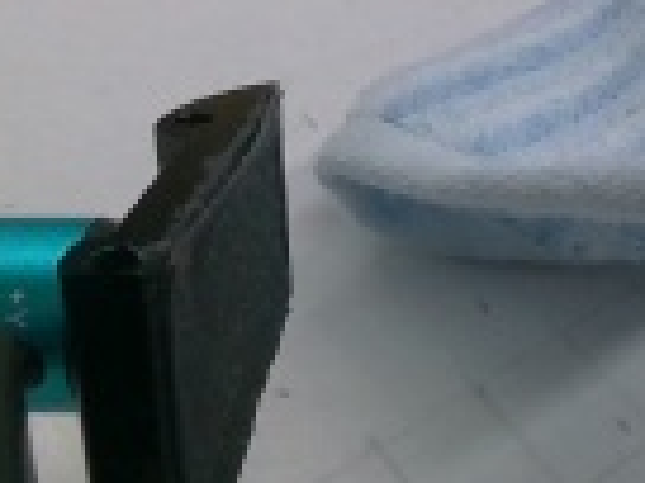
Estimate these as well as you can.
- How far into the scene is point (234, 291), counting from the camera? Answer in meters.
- 0.089 m
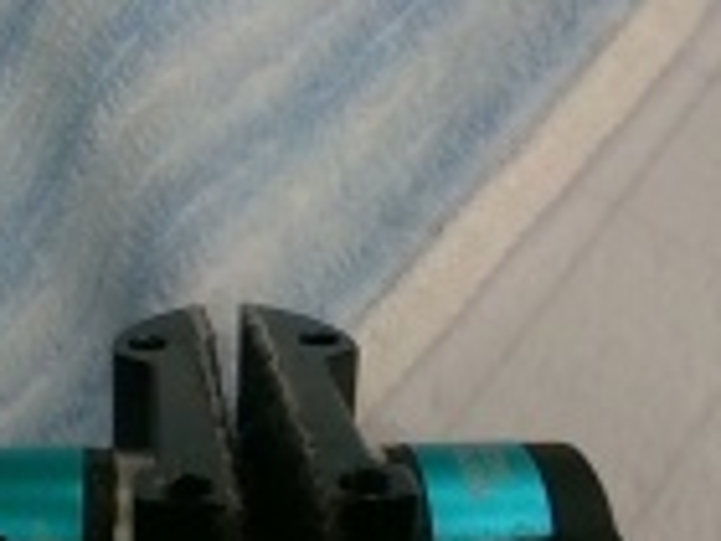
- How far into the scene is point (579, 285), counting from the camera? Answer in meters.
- 0.130 m
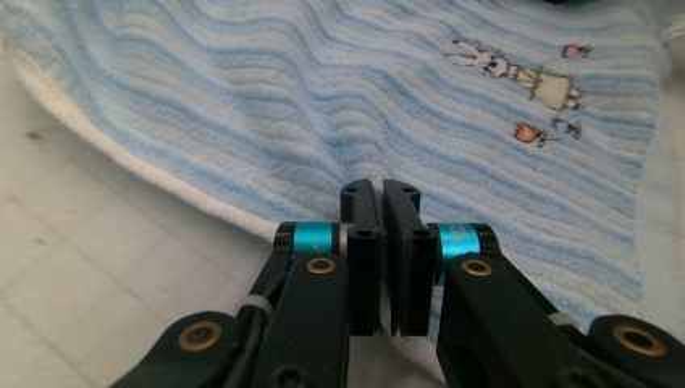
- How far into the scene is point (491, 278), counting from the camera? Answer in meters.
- 0.071 m
